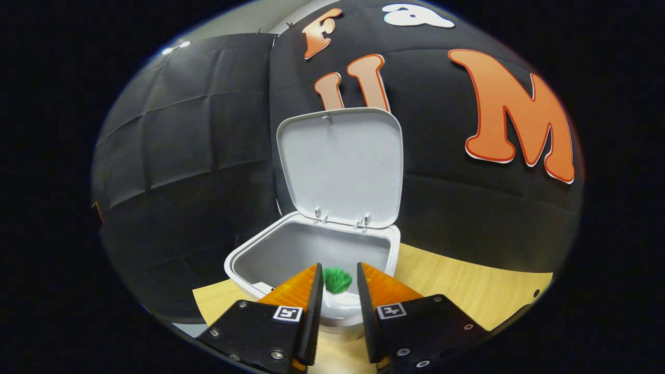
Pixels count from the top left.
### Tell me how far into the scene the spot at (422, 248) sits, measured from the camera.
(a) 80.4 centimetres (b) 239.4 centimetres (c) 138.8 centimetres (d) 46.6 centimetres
d

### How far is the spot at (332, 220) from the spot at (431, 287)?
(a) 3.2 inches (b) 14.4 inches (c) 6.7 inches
b

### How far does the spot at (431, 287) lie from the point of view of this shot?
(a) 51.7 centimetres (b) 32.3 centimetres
b

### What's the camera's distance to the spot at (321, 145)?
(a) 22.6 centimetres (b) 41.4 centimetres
a

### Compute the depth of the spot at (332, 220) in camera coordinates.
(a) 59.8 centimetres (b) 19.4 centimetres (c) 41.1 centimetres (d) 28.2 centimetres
d

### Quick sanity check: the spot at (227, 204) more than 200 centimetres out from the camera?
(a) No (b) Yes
a

